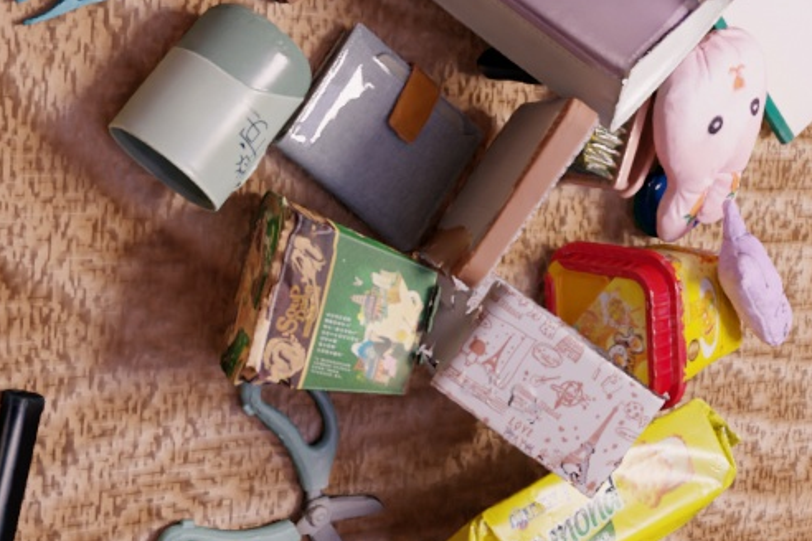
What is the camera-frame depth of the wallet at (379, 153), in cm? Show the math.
Opposite edges: (315, 83), (454, 194)
Physical span parallel to the image plane ≈ 11.9 cm
Span in the image = √((454 - 315)² + (194 - 83)²) = 178 px
Focal length ≈ 1510 px
Depth = focal length · physical span / span in the image = 1510 · 11.9 / 178 = 100.9 cm
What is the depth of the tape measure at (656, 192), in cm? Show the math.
Opposite edges: (652, 167), (693, 228)
Physical span parallel to the image plane ≈ 5.6 cm
Span in the image = √((693 - 652)² + (228 - 167)²) = 73 px
Depth = focal length · physical span / span in the image = 1510 · 5.6 / 73 = 115.8 cm
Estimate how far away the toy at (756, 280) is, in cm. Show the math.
Opposite edges: (721, 221), (786, 338)
Physical span parallel to the image plane ≈ 9.6 cm
Span in the image = √((786 - 721)² + (338 - 221)²) = 134 px
Depth = focal length · physical span / span in the image = 1510 · 9.6 / 134 = 108.2 cm
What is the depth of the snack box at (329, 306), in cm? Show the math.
Opposite edges: (239, 279), (429, 329)
Physical span parallel to the image plane ≈ 12.1 cm
Span in the image = √((429 - 239)² + (329 - 279)²) = 196 px
Depth = focal length · physical span / span in the image = 1510 · 12.1 / 196 = 93.2 cm
